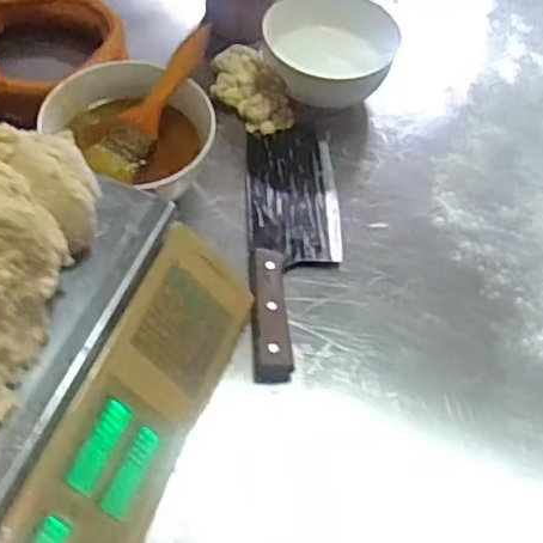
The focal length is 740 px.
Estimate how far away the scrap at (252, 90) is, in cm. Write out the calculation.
Opposite edges: (220, 52), (279, 131)
Physical span: about 10.2 cm
Span in the image = sqrt((279 - 220)^2 + (131 - 52)^2) = 99 px
Depth = focal length * physical span / span in the image = 740 * 10.2 / 99 = 76.2 cm
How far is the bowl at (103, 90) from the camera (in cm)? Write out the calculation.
Opposite edges: (52, 89), (197, 173)
Physical span: about 15.2 cm
Span in the image = sqrt((197 - 52)^2 + (173 - 89)^2) = 168 px
Depth = focal length * physical span / span in the image = 740 * 15.2 / 168 = 67.0 cm
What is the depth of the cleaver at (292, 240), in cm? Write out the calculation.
Opposite edges: (279, 132), (289, 380)
Physical span: about 22.3 cm
Span in the image = sqrt((289 - 279)^2 + (380 - 132)^2) = 248 px
Depth = focal length * physical span / span in the image = 740 * 22.3 / 248 = 66.5 cm
